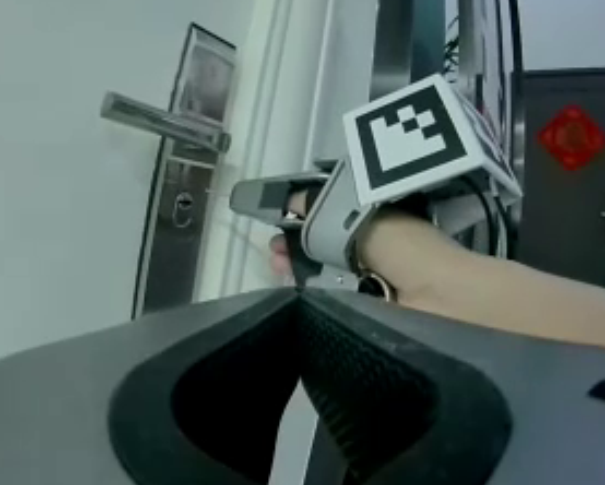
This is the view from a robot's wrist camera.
[INFO] the surface at [387, 263] camera range: 7 in
[INFO] the surface at [14, 263] range from camera: 9 in
[INFO] depth to the surface at [357, 199]: 7 in
[INFO] camera depth of the surface at [579, 86]: 102 in
[INFO] the surface at [564, 247] depth estimate: 112 in
[INFO] lens-to-surface at [195, 154] distance: 13 in
[INFO] the surface at [558, 162] depth: 110 in
